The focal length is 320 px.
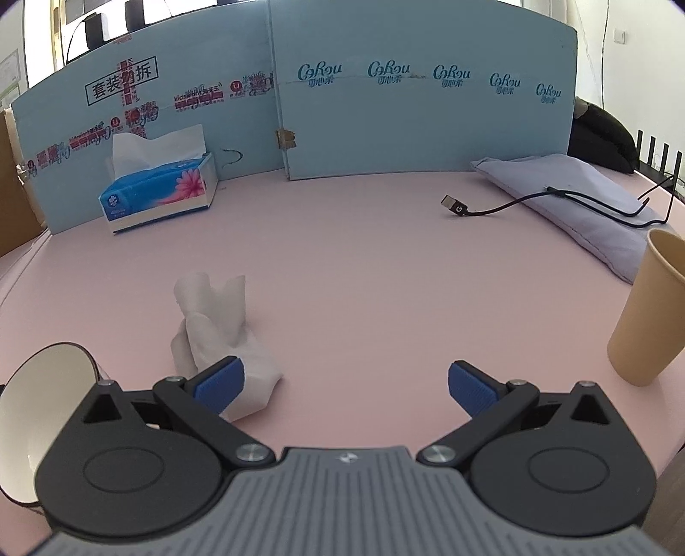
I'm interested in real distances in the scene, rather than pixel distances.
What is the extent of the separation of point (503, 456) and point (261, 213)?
14.05 inches

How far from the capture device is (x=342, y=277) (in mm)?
261

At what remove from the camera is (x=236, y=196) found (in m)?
0.406

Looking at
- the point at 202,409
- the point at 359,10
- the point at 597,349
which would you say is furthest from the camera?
the point at 359,10

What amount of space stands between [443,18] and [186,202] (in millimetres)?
419

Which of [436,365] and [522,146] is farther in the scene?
[522,146]

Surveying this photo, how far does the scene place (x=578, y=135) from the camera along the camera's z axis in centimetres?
50.5

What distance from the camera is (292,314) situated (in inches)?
9.06

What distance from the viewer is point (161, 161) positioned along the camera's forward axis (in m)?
0.374

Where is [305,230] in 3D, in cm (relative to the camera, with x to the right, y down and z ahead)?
(-4.1, -5.4, 32.2)

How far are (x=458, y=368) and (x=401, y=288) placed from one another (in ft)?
0.445

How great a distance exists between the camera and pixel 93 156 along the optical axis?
1.189 ft

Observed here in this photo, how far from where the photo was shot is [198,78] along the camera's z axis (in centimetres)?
35.3

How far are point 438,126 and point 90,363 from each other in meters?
0.461

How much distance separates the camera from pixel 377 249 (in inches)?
11.39

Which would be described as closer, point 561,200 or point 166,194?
point 561,200

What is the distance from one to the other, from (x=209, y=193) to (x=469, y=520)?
42.9 centimetres

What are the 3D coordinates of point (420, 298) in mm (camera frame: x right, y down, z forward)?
(57, 11, 236)

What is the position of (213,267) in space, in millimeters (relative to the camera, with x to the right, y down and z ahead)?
(-124, -15, 282)

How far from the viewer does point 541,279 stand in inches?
9.62

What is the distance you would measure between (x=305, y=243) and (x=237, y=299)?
0.126m

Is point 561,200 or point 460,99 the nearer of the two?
point 561,200

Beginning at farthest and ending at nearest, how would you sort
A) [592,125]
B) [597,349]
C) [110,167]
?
[592,125] > [110,167] > [597,349]
